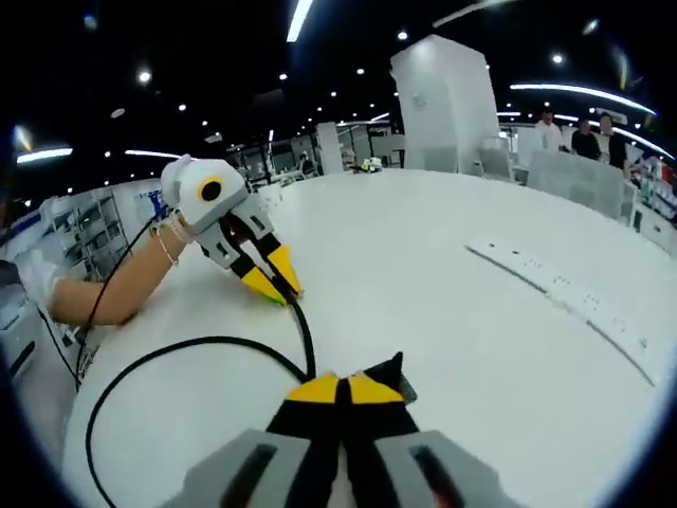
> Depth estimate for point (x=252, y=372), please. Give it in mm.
approximately 144 mm
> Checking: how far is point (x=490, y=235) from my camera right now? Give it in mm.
approximately 266 mm
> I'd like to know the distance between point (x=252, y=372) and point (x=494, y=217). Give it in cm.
approximately 42.8 cm
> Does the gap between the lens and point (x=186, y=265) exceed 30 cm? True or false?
true
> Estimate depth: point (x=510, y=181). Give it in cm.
approximately 164.4 cm
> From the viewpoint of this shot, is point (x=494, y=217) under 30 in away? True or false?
true
